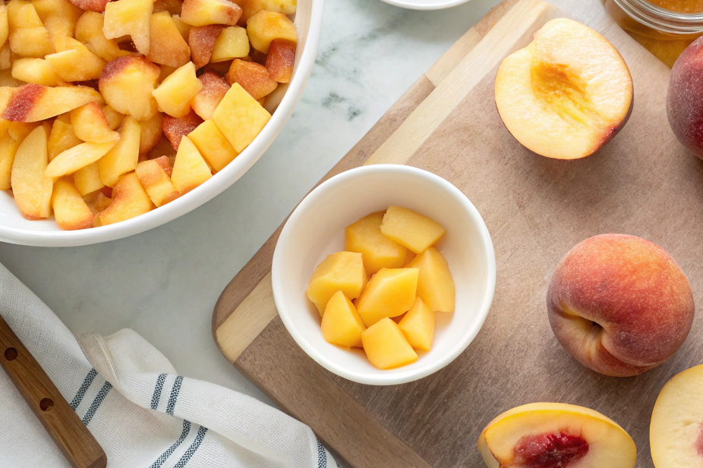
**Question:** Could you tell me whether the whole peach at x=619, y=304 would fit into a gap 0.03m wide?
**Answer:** no

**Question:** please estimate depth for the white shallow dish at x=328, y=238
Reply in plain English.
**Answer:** The white shallow dish at x=328, y=238 appears at a camera distance of 0.564m.

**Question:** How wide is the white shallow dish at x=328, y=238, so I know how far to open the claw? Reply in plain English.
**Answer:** Edge to edge, the white shallow dish at x=328, y=238 spans 0.107m.

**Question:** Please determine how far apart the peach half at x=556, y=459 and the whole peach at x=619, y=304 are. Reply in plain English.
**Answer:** The distance from the peach half at x=556, y=459 to the whole peach at x=619, y=304 is 0.083m.

